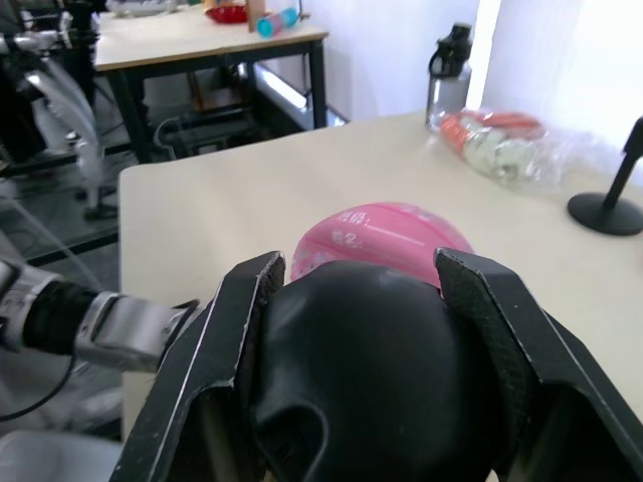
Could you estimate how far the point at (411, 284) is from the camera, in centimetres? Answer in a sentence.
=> In this image, the depth of the point at (411, 284) is roughly 7.6 centimetres.
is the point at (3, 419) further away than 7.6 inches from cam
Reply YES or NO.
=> YES
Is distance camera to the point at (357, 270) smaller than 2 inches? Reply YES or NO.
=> NO
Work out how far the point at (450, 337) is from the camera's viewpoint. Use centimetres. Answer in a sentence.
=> Measured from the camera, the point at (450, 337) is 6.6 centimetres away.
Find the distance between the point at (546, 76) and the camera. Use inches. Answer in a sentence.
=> The estimated depth of the point at (546, 76) from the camera is 29.8 inches.
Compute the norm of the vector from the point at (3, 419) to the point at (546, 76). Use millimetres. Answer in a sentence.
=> The point at (3, 419) and the point at (546, 76) sit about 987 millimetres from each other.
